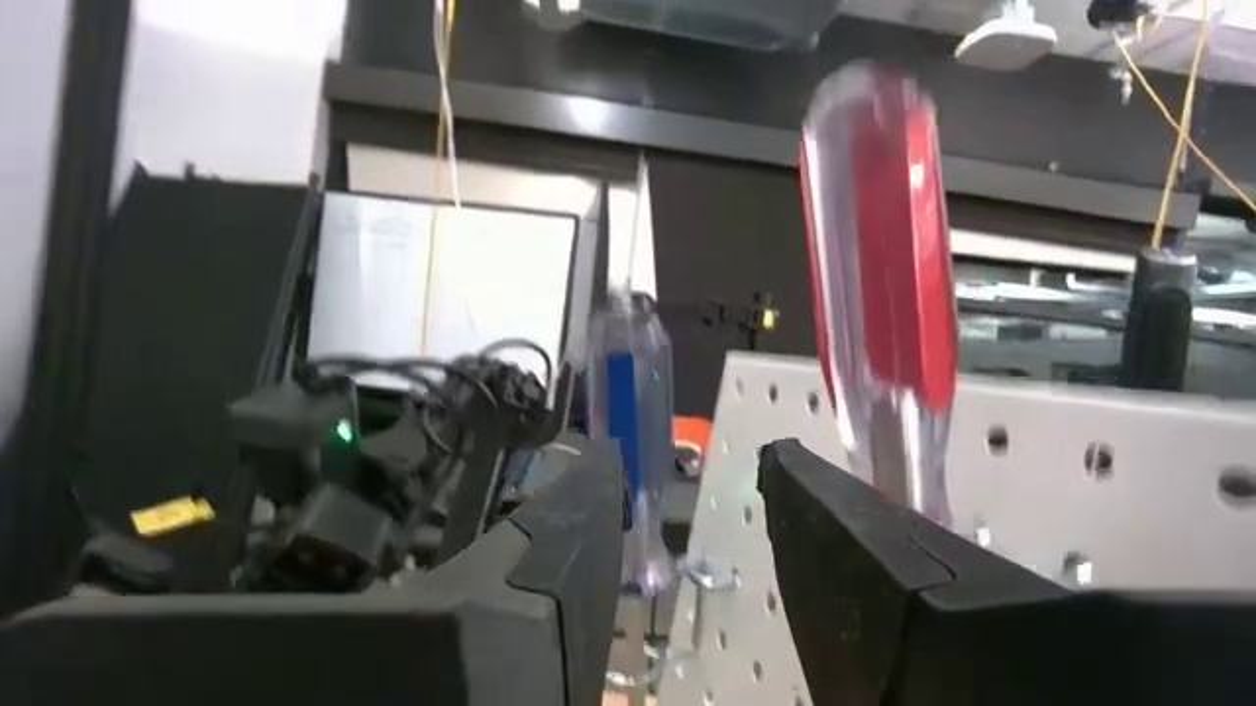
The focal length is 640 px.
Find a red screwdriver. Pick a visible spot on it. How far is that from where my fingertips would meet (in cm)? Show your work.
Where the fingertips would meet: at (701, 462), depth ≈ 10.9 cm
Red screwdriver: at (874, 197), depth ≈ 10.8 cm
Ahead = object depth − fingertip depth = 10.8 − 10.9 = -0.1 cm
Right of the fingertips ≈ 2.9 cm
Down from the fingertips ≈ -4.5 cm
Total distance = √(ahead² + right² + down²) = √((-0.1)² + 2.9² + (-4.5)²) = 5.4 cm
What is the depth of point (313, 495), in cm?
33.4
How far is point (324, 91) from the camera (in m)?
3.07
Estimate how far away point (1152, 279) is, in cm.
160.5
